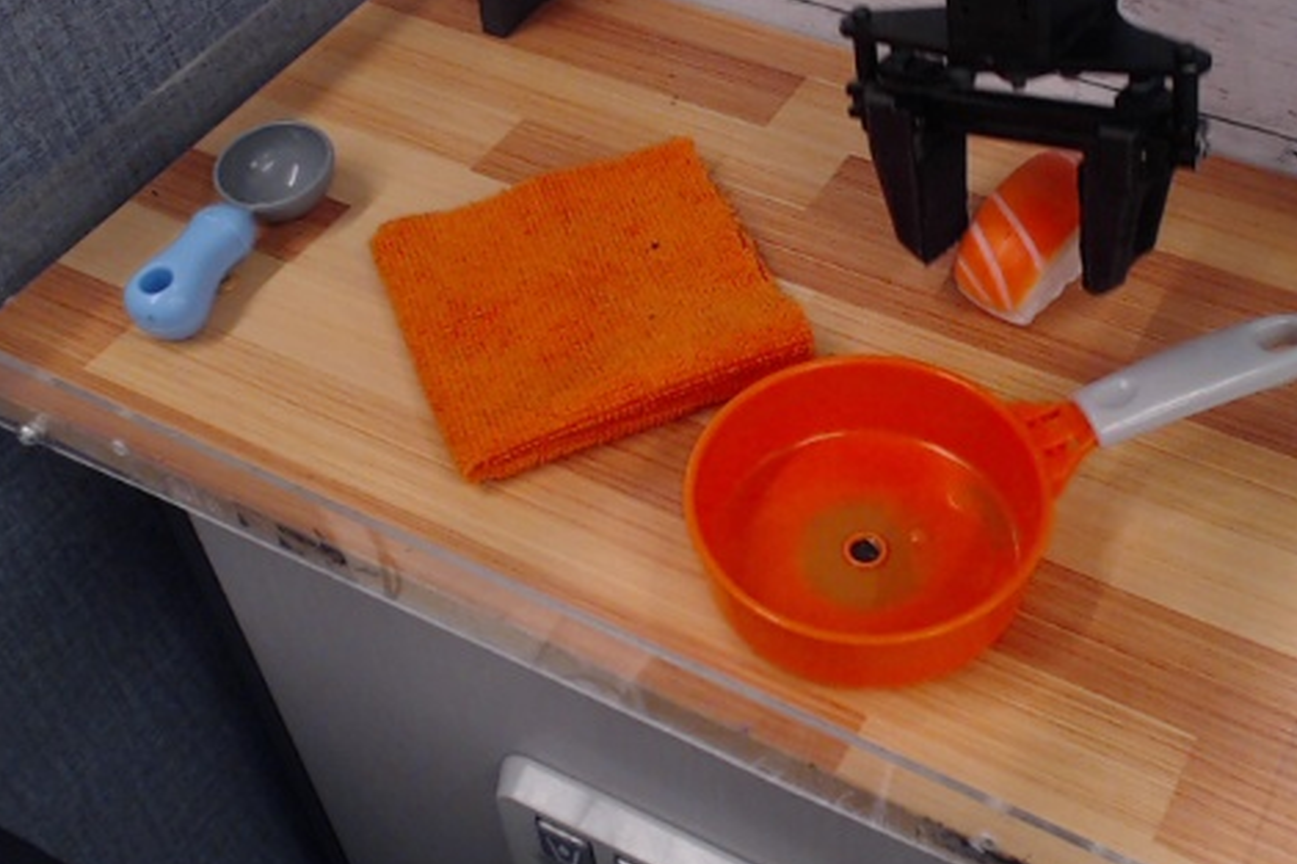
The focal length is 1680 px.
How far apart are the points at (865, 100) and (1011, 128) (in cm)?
4.0
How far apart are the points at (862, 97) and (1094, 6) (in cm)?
6.8
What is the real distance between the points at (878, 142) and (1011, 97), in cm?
3.8
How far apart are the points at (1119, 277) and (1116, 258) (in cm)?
0.7
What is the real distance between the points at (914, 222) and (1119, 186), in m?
0.066
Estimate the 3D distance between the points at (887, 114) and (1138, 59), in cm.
7.1
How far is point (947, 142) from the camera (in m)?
0.468
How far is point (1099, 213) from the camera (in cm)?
42.8
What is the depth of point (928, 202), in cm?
46.6
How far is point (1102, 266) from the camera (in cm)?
43.7
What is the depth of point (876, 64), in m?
0.459
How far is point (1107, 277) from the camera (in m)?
0.438
